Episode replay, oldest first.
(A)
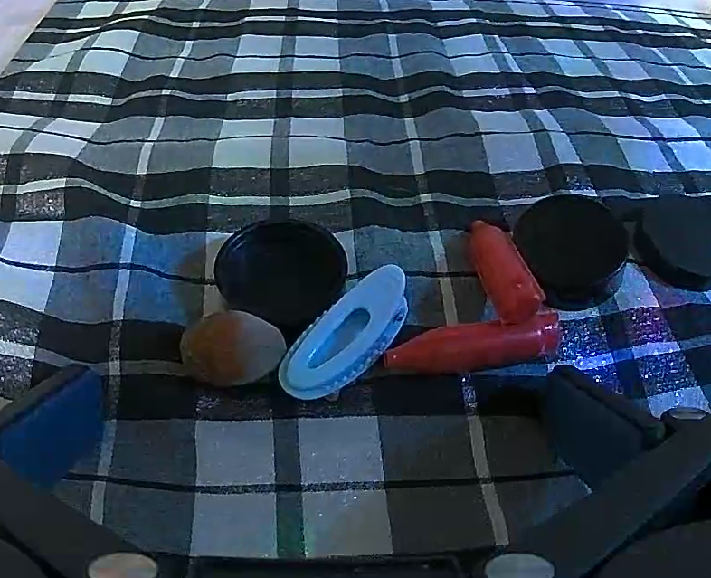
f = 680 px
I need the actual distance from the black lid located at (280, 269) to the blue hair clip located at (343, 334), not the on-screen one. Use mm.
26 mm.
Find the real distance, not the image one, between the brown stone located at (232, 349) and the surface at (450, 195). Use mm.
89 mm.
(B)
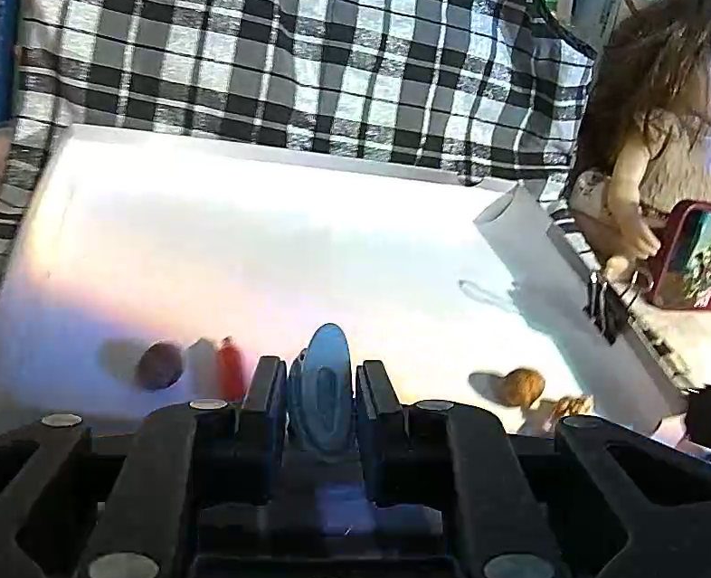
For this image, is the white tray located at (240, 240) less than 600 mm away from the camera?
Yes.
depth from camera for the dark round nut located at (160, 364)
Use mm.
263 mm.
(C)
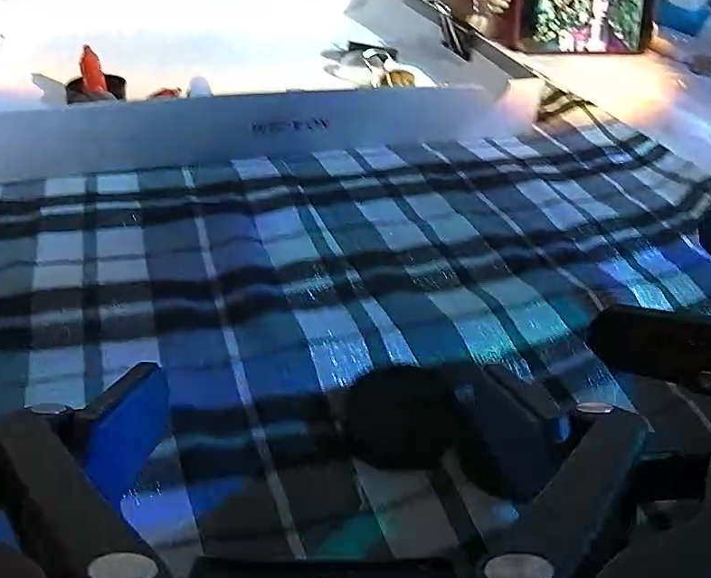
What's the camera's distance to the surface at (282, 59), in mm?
410 mm.
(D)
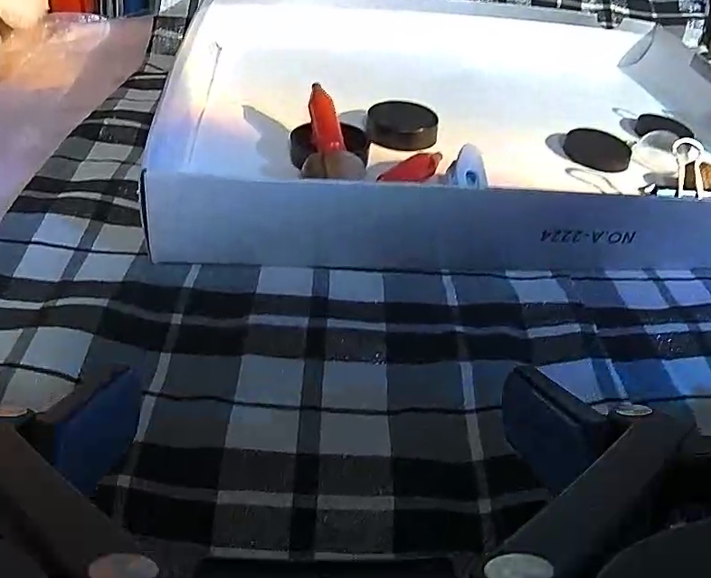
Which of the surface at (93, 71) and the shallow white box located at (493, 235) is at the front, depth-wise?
The shallow white box located at (493, 235).
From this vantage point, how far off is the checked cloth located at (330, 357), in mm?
196 mm.
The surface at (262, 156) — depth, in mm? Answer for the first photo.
212 mm.
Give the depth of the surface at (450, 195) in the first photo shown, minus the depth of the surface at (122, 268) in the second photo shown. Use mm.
-118 mm.
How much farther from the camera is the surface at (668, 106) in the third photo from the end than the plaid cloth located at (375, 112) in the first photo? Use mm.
220 mm.
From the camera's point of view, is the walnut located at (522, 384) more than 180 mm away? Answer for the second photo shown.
Yes.
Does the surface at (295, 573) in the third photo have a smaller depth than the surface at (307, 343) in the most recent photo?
Yes.
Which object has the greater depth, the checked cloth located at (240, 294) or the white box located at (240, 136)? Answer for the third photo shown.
The white box.
